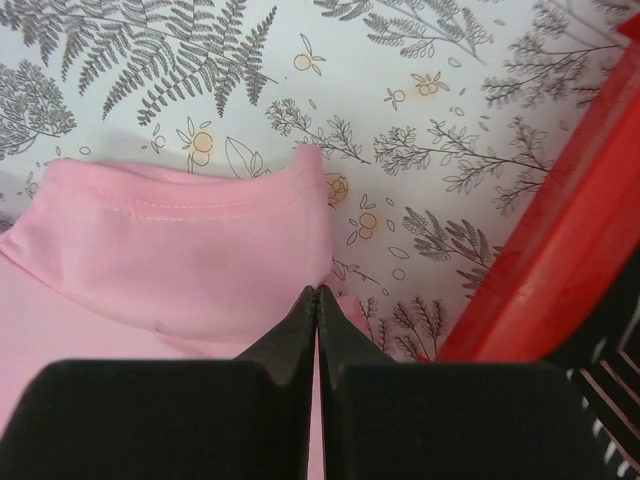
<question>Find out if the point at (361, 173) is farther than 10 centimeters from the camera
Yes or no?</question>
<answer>yes</answer>
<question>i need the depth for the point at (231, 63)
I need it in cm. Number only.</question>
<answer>20.3</answer>
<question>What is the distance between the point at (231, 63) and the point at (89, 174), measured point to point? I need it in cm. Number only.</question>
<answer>9.7</answer>
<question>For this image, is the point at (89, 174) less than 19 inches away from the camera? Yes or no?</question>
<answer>yes</answer>
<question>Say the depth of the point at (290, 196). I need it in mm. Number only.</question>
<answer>199</answer>
